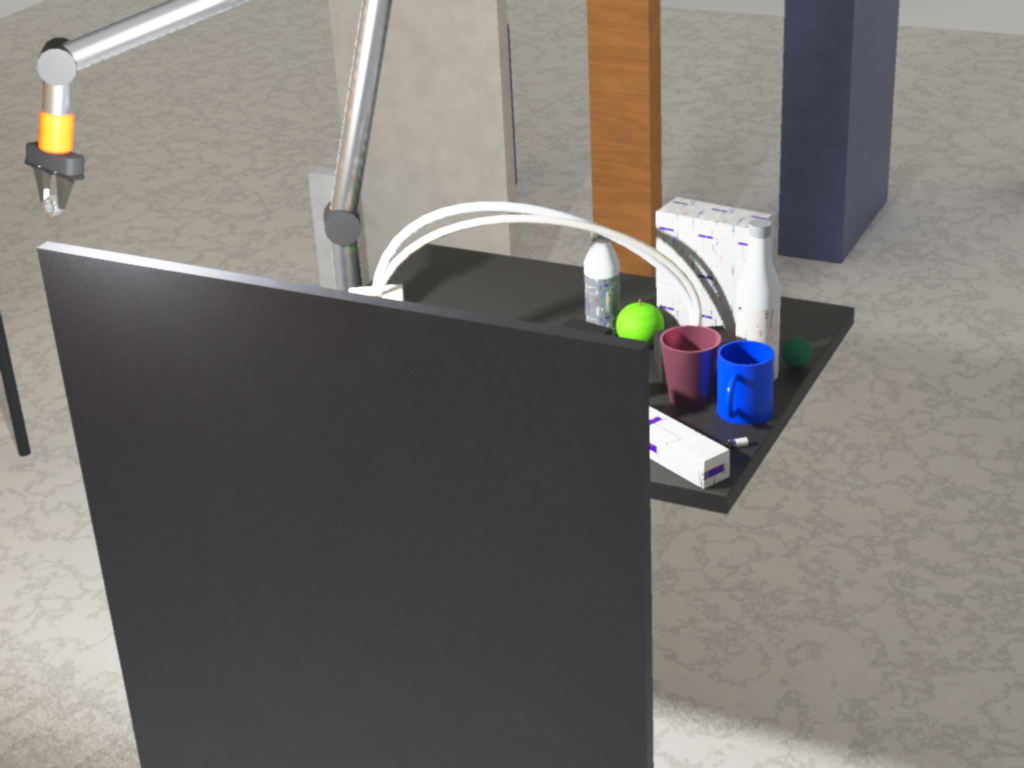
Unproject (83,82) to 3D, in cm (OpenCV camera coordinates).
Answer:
(-165.7, -116.6, 637.8)

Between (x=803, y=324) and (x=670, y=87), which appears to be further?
(x=670, y=87)

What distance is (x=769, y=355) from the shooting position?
221.8 cm

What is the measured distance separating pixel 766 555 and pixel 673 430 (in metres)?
1.256

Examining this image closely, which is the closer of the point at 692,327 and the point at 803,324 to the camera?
the point at 692,327

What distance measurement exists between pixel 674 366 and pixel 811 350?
0.763 feet

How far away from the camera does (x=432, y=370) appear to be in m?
1.786

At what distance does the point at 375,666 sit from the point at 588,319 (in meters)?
0.680

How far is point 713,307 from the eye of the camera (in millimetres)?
2380

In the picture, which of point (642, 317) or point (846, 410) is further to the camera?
point (846, 410)

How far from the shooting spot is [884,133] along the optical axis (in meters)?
4.734

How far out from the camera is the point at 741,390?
219.0 centimetres

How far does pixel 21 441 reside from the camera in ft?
12.464

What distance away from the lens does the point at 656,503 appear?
350.4 cm

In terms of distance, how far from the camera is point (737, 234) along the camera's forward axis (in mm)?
2305

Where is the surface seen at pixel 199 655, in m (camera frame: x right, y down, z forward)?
(-0.412, 0.358, 2.177)

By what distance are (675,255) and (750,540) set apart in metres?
1.134
